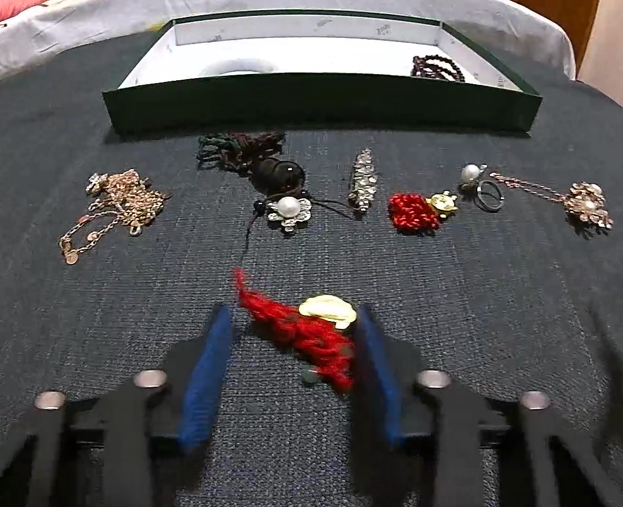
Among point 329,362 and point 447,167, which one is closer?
point 329,362

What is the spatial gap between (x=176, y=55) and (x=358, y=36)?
8.27 inches

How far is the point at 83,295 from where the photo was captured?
0.129m

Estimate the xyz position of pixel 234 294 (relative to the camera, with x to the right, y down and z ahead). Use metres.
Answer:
(-0.030, 0.016, 0.136)

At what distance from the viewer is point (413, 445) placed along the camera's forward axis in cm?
6.5

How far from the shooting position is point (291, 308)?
0.429ft

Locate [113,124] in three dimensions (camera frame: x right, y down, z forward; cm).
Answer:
(-13.5, -8.7, 19.9)

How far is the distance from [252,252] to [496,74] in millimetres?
288

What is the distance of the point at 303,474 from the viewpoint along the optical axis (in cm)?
9.5

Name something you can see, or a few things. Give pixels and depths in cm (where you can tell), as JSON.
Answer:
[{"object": "dark bead bracelet", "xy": [438, 67]}, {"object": "white bangle", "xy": [238, 66]}, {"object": "red tassel charm", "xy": [300, 329], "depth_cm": 12.0}, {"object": "green tray", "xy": [322, 103], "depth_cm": 20.9}, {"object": "dark cloth", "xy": [520, 315], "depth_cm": 13.4}]

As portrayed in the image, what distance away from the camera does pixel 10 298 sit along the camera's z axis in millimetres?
122

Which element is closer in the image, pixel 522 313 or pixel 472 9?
pixel 522 313

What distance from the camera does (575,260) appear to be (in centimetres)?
15.5

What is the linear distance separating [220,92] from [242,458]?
0.637ft

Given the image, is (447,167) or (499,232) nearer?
(499,232)

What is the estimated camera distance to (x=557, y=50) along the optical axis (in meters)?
0.507

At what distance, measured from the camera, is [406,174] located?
19.0 cm

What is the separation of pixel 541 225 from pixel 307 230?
13.6cm
